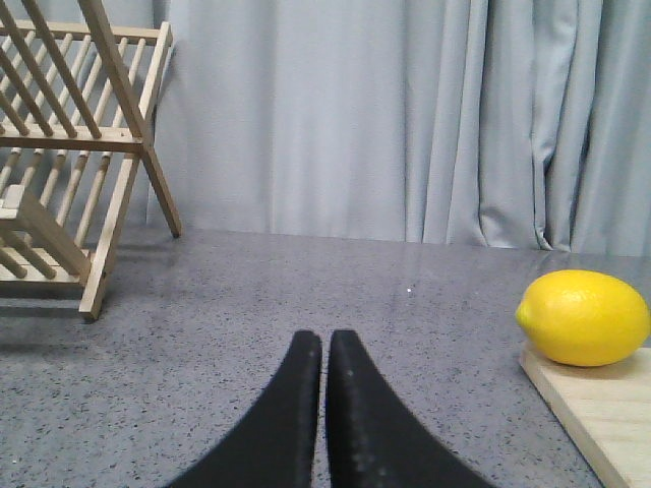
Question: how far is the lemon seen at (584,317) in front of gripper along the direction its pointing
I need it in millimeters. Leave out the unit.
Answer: 178

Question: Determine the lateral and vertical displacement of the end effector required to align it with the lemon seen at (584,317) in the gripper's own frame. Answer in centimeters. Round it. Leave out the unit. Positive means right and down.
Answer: [17, 10]

